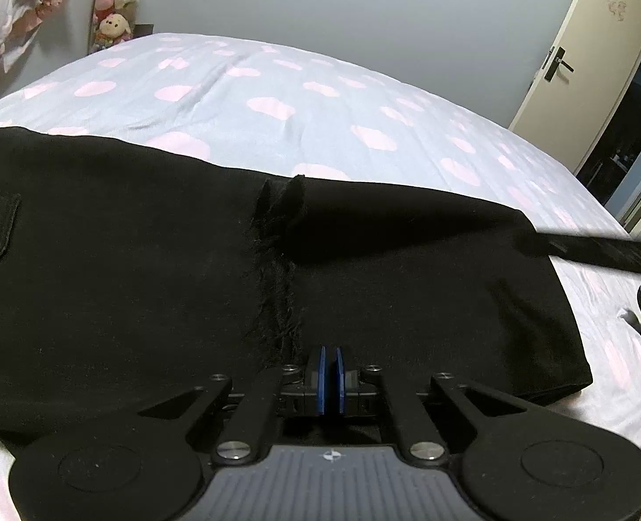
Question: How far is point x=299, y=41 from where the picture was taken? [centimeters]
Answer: 144.2 centimeters

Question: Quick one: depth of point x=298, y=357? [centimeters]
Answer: 17.3 centimeters

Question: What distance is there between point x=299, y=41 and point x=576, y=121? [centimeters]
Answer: 179.2 centimeters

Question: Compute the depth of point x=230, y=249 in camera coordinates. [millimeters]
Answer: 214 millimeters

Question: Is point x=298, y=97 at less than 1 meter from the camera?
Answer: yes

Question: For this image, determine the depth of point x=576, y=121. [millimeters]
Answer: 1524 millimeters

